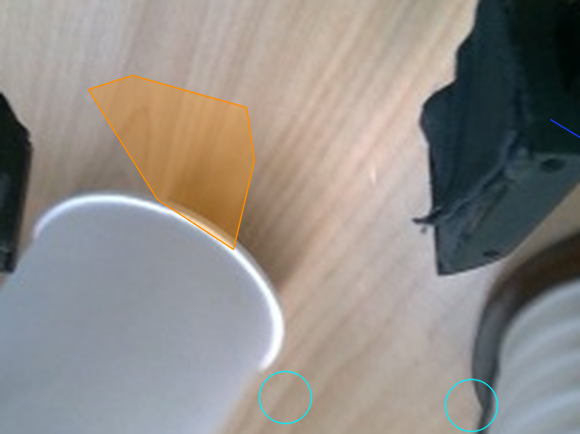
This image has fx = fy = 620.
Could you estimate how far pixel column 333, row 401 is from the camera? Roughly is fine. The depth is 10 inches.
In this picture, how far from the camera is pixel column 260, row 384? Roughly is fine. 11 inches from the camera.
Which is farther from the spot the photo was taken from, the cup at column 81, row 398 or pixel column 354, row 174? Pixel column 354, row 174 is further away.
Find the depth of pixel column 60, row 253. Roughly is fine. I'd estimate 7 inches.
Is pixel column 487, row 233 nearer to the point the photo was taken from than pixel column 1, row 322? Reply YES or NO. YES
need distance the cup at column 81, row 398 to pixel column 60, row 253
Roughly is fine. 2 inches or so.
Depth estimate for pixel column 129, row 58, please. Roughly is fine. I'd say 8 inches.
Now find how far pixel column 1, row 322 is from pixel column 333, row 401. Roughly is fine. 6 inches or so.
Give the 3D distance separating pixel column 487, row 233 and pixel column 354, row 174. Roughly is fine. Estimated: 5 inches.
